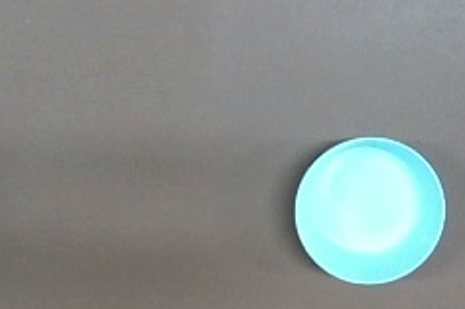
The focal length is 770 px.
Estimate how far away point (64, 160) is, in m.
0.65
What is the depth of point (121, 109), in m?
0.65
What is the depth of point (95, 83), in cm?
64.3
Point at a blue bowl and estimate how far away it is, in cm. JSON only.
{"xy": [371, 193], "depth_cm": 64.0}
